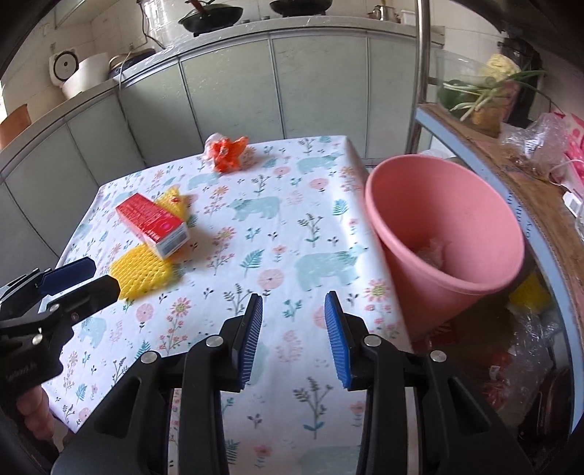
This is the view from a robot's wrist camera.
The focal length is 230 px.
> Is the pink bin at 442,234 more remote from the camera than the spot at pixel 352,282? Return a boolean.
true
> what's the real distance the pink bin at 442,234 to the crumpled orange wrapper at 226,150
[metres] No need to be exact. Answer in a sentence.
The crumpled orange wrapper at 226,150 lies at a distance from the pink bin at 442,234 of about 0.38m.
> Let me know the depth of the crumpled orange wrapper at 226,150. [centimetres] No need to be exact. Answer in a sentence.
From the viewpoint of this photo, the crumpled orange wrapper at 226,150 is 29cm away.
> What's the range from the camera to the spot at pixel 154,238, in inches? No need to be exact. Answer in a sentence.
The depth of the spot at pixel 154,238 is 8in.
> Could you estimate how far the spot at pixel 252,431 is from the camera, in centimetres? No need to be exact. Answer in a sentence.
Relative to the camera, the spot at pixel 252,431 sits at a depth of 11cm.
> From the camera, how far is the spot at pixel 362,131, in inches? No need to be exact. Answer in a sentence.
Looking through the camera, the spot at pixel 362,131 is about 37in away.
